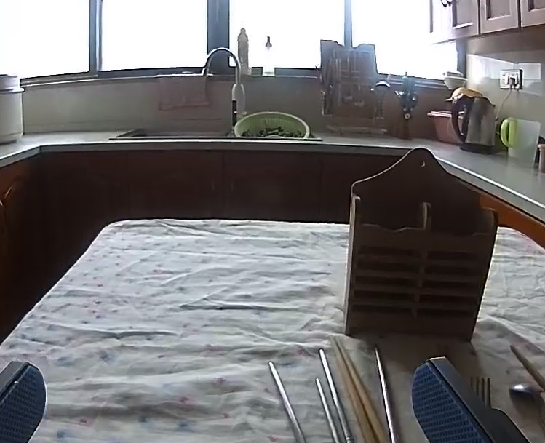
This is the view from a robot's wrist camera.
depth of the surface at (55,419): 0.29 meters
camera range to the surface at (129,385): 0.34 meters
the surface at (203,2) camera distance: 2.11 meters
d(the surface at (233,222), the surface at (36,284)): 1.17 meters
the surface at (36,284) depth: 1.54 meters
